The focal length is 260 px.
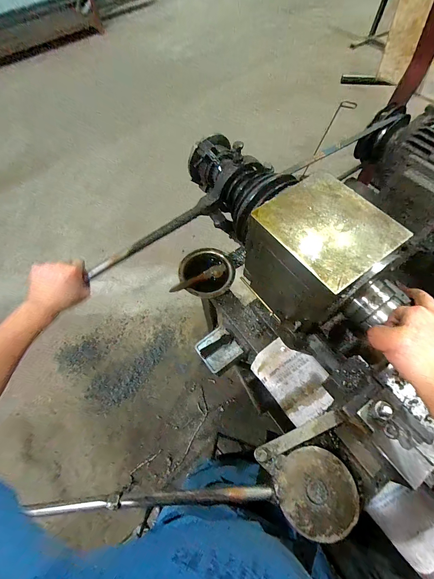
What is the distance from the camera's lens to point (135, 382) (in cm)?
129.1

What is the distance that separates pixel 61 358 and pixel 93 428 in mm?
398

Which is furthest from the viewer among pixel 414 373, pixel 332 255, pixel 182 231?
pixel 182 231

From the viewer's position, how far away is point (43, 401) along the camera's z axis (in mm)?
1259

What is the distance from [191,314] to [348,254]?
1.22 m

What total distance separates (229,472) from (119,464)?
90.0 cm

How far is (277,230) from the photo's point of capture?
1.255 ft

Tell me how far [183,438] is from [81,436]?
48.0 centimetres

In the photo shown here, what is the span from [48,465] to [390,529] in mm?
1300

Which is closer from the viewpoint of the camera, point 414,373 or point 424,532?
point 414,373

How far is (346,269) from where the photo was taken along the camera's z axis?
34.6 centimetres

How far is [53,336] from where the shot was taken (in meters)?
1.32

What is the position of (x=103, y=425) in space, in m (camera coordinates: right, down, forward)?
(-0.531, 0.635, 1.236)

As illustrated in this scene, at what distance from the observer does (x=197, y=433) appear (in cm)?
116.9

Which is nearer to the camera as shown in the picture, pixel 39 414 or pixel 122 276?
pixel 39 414

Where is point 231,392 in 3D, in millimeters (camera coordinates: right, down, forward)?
(69, 479, 1234)

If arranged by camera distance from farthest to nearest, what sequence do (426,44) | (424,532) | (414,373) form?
(426,44), (424,532), (414,373)

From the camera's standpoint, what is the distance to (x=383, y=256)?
352 millimetres

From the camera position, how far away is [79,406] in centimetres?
127.2

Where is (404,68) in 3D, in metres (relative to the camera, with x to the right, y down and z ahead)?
(0.477, -0.560, 0.671)

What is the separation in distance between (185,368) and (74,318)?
2.101 ft

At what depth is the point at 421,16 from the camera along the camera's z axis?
0.58 metres

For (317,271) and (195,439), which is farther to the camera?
(195,439)
